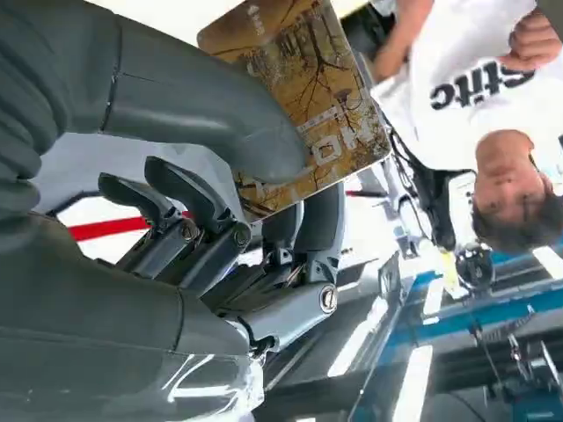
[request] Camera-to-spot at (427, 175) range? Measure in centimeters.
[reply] 192 cm
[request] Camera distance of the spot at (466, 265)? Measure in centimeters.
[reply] 193 cm
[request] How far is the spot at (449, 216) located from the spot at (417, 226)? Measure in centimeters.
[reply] 16 cm
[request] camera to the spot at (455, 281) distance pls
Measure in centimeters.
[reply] 195 cm
